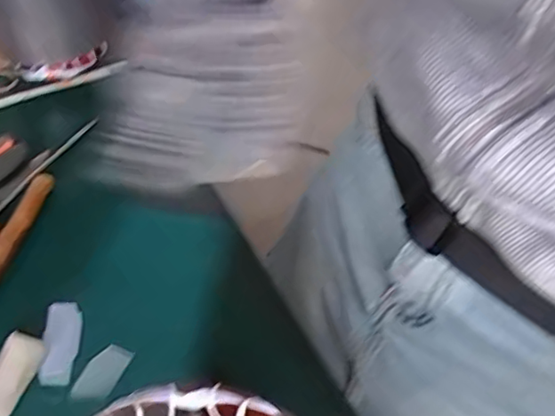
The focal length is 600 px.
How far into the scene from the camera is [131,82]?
0.241 m

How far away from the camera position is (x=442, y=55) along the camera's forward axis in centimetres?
30.4

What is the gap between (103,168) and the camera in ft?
0.830

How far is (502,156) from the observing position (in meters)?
0.286

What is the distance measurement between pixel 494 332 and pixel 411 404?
11.2 cm

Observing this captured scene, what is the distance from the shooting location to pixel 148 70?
24.4 centimetres

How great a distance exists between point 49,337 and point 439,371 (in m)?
0.307

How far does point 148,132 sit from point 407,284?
223 mm

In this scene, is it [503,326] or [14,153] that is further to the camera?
[14,153]

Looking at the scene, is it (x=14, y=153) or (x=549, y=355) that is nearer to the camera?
(x=549, y=355)

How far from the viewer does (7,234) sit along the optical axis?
53.4 cm

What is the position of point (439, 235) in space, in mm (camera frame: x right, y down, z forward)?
(90, 17, 375)

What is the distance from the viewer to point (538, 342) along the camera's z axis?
1.219 ft

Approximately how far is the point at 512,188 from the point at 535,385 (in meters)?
0.163

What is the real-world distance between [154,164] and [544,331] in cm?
24.2

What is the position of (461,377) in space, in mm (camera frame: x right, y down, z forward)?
(119, 115, 429)

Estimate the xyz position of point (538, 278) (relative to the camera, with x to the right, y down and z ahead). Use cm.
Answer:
(12.5, 3.6, 32.8)

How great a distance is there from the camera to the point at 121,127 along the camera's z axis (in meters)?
0.248

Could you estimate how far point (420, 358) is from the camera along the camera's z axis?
0.446 meters

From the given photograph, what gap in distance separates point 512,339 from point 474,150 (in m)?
0.144
